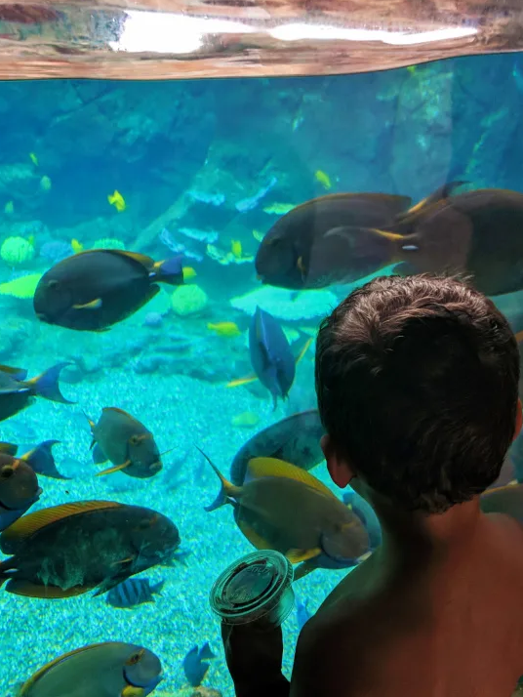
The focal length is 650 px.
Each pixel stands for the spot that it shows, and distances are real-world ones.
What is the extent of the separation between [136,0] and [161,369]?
6.08 metres

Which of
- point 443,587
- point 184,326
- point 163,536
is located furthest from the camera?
point 184,326

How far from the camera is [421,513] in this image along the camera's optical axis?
0.89 metres

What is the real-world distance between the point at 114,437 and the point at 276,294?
744 cm

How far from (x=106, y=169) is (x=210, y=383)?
12.1m

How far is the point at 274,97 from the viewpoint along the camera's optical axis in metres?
15.2

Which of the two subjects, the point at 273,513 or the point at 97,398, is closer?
the point at 273,513

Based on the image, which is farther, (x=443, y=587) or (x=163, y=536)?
(x=163, y=536)

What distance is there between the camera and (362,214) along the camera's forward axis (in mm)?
2650

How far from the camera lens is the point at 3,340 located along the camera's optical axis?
35.4 feet

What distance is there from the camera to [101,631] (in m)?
3.95

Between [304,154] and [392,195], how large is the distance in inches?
531

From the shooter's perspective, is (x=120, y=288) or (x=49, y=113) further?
(x=49, y=113)

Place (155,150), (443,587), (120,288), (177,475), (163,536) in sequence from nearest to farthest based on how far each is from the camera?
1. (443,587)
2. (163,536)
3. (120,288)
4. (177,475)
5. (155,150)

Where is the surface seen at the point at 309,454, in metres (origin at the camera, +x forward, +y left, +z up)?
(2.78, -0.21, -0.46)

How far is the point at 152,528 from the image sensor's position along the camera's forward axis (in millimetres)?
2259

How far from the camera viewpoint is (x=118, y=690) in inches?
82.3

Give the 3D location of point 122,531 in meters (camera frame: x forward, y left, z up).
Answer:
(2.15, 0.46, -0.61)

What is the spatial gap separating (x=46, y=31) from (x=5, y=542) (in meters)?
3.99

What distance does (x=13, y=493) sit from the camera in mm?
1879

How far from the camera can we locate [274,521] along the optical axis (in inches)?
92.0

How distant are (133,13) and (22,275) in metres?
8.84

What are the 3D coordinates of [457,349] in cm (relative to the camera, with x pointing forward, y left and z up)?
(84, -25, 0)
